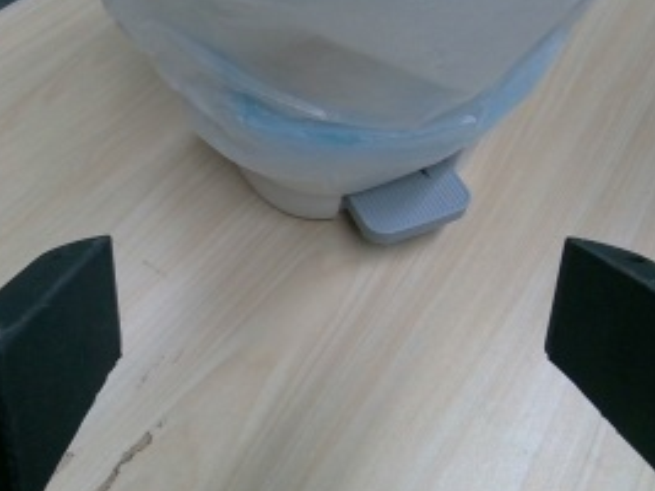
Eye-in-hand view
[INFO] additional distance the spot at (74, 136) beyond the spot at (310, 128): 103 millimeters
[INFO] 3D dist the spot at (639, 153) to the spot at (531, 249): 124 millimeters
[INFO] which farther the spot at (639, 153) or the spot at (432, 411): The spot at (639, 153)
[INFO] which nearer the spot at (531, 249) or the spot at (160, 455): The spot at (160, 455)
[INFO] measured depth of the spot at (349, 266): 315 millimeters
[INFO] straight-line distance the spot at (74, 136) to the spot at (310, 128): 195 millimeters
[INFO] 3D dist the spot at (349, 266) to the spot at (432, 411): 91 millimeters
